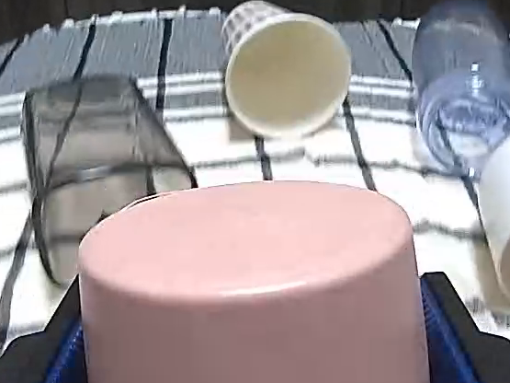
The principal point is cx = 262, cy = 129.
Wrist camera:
What are the coordinates, in inches, of the cream paper cup in a camera-centered frame with axes x right, y down, z forward?
Answer:
0.6, -1.4, 12.8
